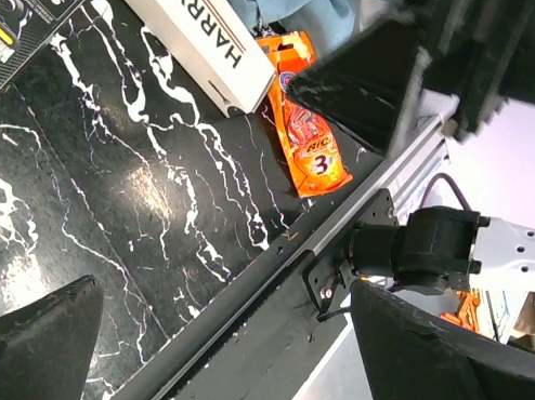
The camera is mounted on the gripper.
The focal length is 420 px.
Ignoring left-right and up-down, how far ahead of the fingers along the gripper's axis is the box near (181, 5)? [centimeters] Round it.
approximately 26 centimeters

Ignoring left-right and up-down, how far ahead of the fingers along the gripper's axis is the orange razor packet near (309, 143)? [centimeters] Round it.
approximately 28 centimeters

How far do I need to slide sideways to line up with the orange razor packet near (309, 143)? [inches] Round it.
right: 3 inches

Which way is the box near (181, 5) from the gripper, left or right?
left

